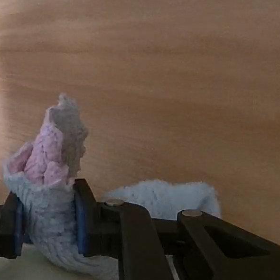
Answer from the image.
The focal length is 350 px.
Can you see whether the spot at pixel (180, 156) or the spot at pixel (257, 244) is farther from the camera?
spot at pixel (180, 156)
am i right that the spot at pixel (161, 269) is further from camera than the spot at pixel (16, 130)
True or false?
False.
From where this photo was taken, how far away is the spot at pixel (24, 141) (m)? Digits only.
0.316
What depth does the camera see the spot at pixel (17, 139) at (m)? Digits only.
0.324
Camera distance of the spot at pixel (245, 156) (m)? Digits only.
0.171
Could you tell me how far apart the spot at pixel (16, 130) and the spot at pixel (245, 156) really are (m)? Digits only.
0.227
